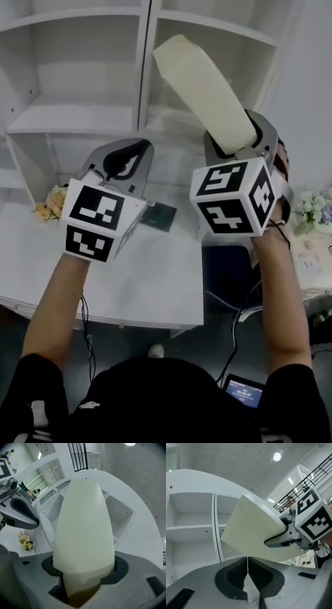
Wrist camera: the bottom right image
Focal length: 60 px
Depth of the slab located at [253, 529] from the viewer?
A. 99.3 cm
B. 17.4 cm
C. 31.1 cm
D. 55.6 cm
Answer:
B.
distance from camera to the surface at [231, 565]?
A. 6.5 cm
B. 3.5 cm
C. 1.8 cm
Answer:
A.
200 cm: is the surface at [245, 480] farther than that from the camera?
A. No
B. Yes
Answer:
B.
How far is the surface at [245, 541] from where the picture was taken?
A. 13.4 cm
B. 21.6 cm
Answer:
B.
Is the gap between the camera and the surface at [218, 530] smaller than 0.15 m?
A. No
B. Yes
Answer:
A.
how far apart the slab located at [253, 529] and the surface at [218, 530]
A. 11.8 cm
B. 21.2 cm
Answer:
B.
